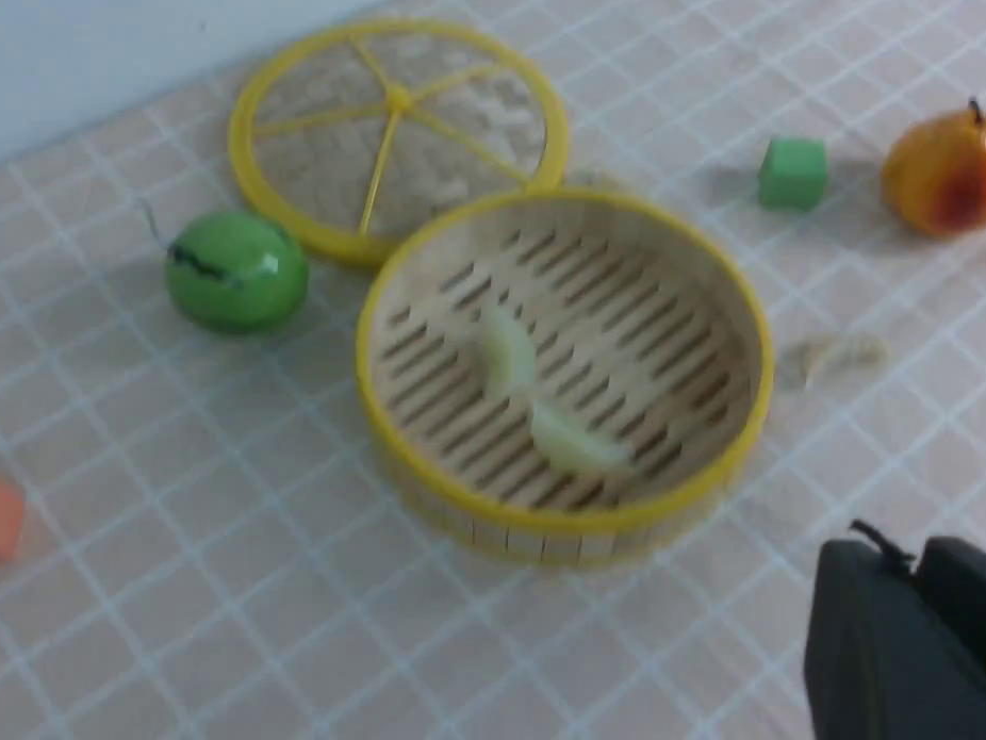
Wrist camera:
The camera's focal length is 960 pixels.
Grasp planning: width of the green ball?
Answer: 76 mm
